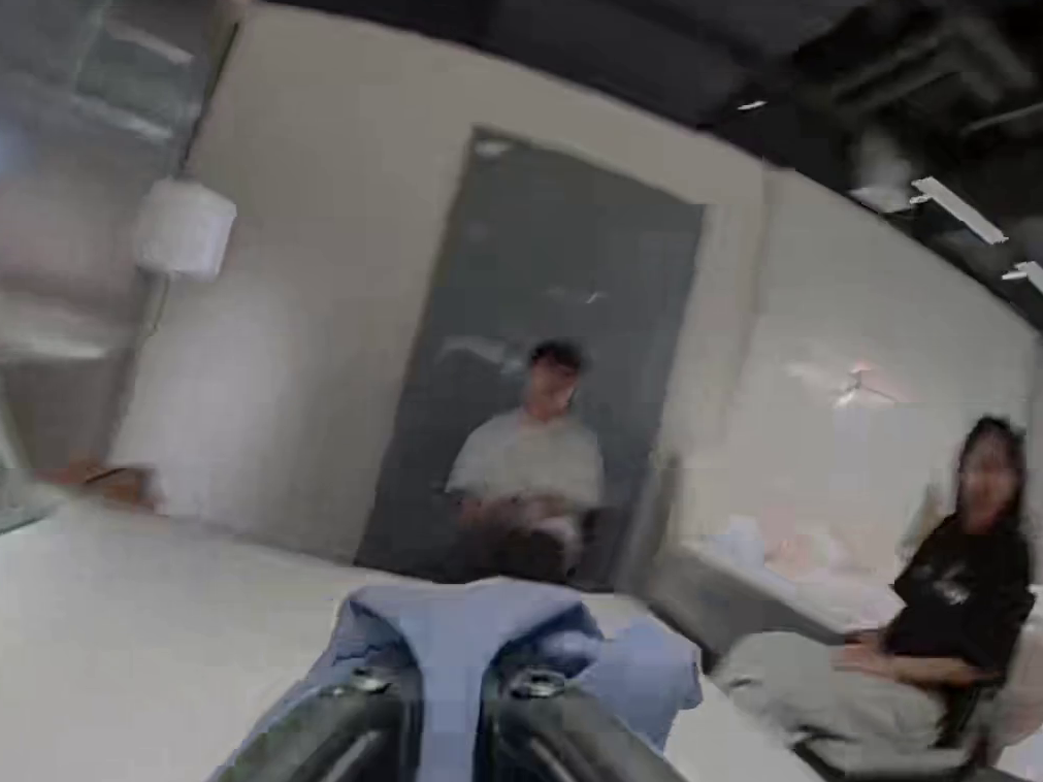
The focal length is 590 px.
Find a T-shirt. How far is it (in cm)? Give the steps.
Location: (516, 454)
Edge pixels: (460, 450), (601, 464)
Apparent span = √((601 - 460)² + (464 - 450)²) = 142 px
Physical span ≈ 50.0 cm
Depth = focal length × physical span / apparent span = 590 × 50.0 / 142 = 207.7 cm
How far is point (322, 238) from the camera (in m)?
2.779
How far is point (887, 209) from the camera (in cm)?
322.8
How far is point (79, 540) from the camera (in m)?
1.005
